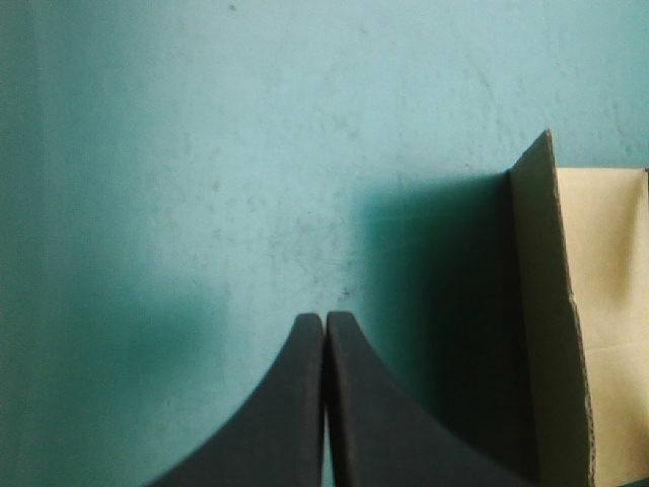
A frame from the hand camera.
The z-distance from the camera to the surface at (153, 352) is 20.4 cm.
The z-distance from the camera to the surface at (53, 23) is 20.6 cm.
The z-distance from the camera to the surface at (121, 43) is 21.4 cm.
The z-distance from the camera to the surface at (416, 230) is 25.6 cm.
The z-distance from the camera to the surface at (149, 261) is 20.8 cm.
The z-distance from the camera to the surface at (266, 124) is 23.4 cm.
